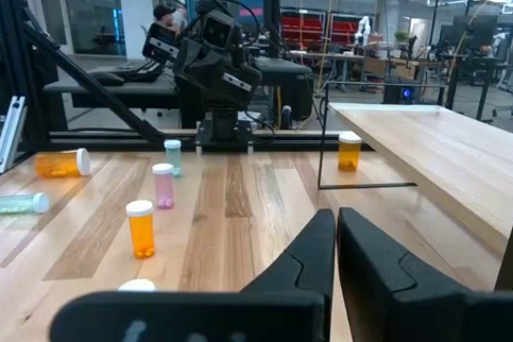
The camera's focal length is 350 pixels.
### Is the claw currently positioned left of the white cap at (140, 208)? Yes or no?
no

### Hey, can you tell whether the gripper is left or right of the pink bottle in this picture?
right

### Would a 0.2 metres advance of the gripper leave its fingertips short of the spot where they're even with the pink bottle? Yes or no?
yes

